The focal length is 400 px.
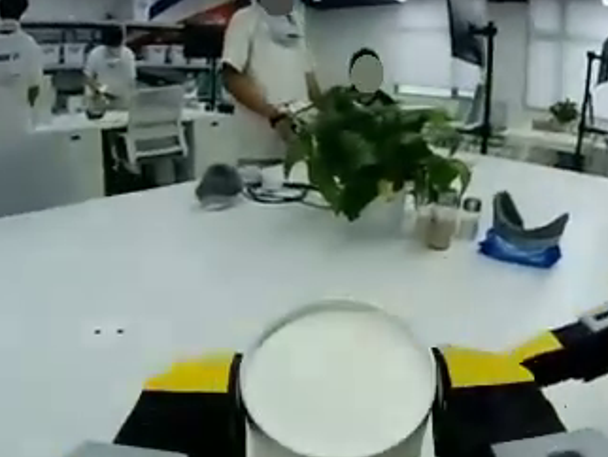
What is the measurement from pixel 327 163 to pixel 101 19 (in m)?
5.01

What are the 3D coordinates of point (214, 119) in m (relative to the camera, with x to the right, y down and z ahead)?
(-0.753, -0.880, 3.167)

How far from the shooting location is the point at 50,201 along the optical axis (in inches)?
35.87

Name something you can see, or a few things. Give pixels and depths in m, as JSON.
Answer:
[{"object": "potted plant", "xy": [361, 148], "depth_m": 0.732}, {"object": "single white paper cup", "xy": [335, 416], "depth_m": 0.090}]

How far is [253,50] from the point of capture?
152.8cm

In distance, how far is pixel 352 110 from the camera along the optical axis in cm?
81.4

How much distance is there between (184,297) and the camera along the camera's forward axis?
608 mm

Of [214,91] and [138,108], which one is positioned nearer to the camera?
[138,108]

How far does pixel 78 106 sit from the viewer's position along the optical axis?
4.16 metres

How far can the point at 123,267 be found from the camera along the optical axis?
2.229ft

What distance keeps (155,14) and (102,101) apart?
8.240 ft

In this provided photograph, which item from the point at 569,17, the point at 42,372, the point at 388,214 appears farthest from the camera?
the point at 569,17

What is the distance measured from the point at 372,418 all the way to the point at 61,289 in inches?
25.53

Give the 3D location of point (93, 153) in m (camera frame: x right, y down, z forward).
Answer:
(-1.476, -0.465, 2.476)

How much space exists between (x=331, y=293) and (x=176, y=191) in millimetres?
673

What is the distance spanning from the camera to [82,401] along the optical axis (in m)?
0.37

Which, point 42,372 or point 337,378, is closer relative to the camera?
point 337,378

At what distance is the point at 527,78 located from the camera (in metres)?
4.60
